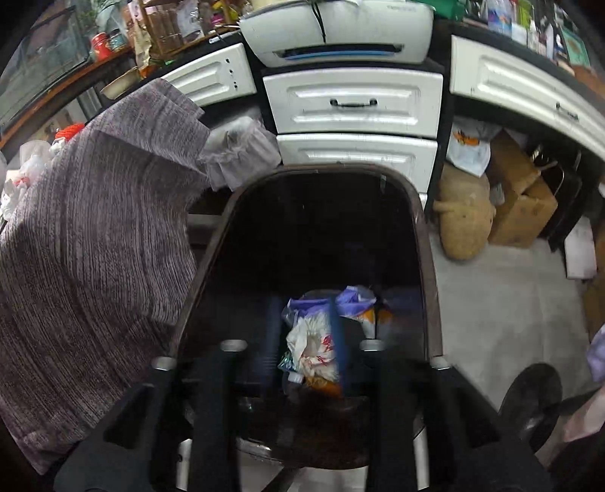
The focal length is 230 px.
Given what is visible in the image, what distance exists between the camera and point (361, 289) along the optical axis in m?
0.410

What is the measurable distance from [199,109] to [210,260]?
0.917 feet

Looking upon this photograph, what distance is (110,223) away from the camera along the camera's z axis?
14.4cm

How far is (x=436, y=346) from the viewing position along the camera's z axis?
130 mm

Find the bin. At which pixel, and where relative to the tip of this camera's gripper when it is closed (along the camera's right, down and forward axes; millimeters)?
(425,265), offset (98, -20, 41)

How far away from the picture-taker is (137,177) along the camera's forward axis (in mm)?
178

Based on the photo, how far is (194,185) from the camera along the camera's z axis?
0.242 metres

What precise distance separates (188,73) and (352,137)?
0.495 metres

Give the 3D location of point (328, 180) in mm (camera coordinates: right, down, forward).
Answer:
(32, -81, 283)

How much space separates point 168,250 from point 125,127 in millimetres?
136

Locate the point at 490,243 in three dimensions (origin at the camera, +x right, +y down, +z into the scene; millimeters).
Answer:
(759, -7, 719)

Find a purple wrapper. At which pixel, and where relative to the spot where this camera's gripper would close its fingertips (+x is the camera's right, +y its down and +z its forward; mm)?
(352, 297), offset (84, 54, 263)

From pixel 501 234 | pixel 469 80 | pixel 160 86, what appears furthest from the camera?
pixel 501 234

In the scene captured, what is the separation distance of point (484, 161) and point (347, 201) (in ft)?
2.167

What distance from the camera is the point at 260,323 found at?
31.5 centimetres

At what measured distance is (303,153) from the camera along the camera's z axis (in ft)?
2.022

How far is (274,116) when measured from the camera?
550 mm

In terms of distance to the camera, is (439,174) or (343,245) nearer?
(343,245)

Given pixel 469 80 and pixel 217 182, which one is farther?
pixel 217 182
